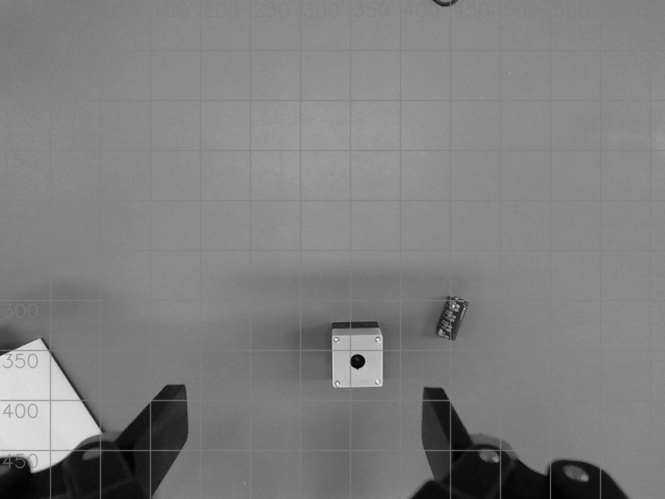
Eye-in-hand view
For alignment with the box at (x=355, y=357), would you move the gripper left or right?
Right.
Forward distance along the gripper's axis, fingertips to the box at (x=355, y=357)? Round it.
40 cm.
